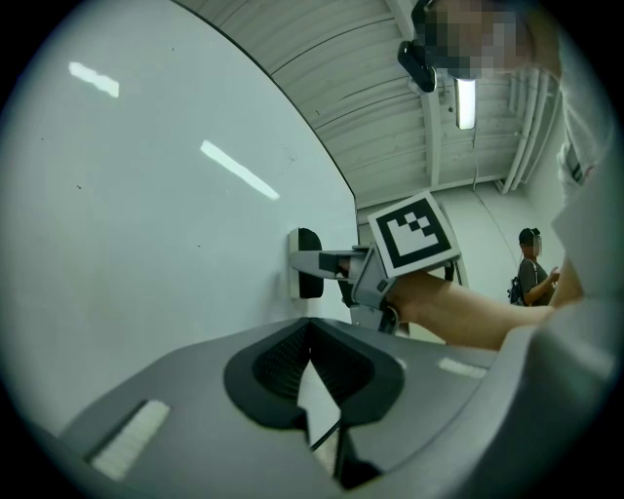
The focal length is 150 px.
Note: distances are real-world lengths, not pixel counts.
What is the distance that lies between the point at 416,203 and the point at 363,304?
104 mm

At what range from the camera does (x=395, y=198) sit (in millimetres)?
1603

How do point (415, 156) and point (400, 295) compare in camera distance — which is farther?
point (415, 156)

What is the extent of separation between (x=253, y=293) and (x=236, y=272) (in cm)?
3.4

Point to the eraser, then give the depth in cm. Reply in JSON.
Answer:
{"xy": [310, 287], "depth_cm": 22.9}

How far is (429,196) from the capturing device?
0.341ft

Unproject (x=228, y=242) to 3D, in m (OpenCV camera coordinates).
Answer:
(-0.090, -0.008, 0.147)

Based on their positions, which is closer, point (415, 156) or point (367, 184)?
point (415, 156)

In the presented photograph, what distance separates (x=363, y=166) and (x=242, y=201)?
66.17 inches

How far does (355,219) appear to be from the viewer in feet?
1.868

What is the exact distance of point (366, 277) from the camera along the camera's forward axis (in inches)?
4.95

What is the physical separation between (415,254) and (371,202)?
6.113ft

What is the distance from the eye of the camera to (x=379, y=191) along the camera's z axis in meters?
1.716

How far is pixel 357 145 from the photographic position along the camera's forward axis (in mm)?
1254

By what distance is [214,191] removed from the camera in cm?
13.7

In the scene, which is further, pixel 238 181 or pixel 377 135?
pixel 377 135

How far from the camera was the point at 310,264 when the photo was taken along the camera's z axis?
7.13 inches

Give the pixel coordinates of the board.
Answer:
(146, 244)

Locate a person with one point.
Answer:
(531, 273)

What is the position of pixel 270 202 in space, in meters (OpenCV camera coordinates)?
(-0.061, -0.070, 0.208)
